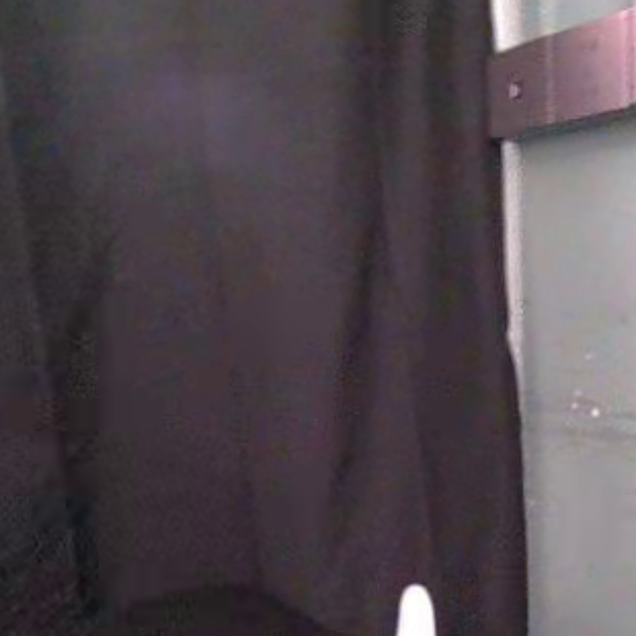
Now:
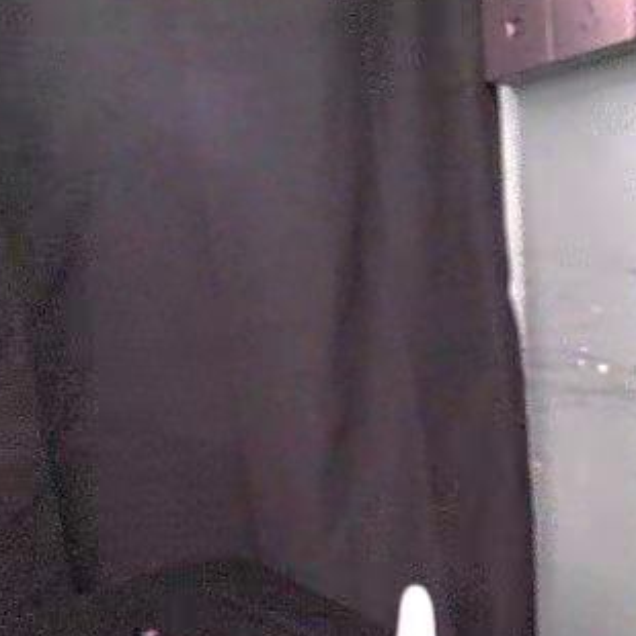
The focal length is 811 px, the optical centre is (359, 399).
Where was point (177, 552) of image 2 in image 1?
[184, 577]
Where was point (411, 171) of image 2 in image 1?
[418, 220]
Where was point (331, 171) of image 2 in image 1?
[342, 218]
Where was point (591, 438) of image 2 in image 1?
[584, 478]
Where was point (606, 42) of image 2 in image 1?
[603, 108]
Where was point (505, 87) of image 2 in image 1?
[508, 144]
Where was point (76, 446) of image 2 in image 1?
[92, 473]
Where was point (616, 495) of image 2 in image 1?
[606, 534]
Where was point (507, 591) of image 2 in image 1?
[500, 624]
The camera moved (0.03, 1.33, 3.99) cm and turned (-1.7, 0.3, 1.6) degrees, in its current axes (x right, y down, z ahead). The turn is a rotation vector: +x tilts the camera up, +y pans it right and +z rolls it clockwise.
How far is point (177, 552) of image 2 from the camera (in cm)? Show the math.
Match in image 1: (184, 577)
Lens distortion: small
With the camera's turn undone = (184, 577) rotated by (1.7, -0.3, -1.6) degrees = (185, 557)
Parallax in x = 185 - 177 = 8 px, too small to triangulate
Depth ~ 84.4 cm
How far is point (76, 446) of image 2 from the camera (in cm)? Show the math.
Match in image 1: (92, 473)
Lens distortion: small
With the camera's turn undone = (92, 473) rotated by (1.7, -0.3, -1.6) degrees = (90, 456)
Parallax in x = 90 - 76 = 14 px
Pixels from centre = 90 - 359 = -269 px
Depth = (focal length * move right - pixels from centre * move ahead) / parallax = (811 * 0.03 - (-269) * 3.99) / 14 = (24.33 - (-1073.31)) / 14 = 1097.64 / 14 = 78.4 cm
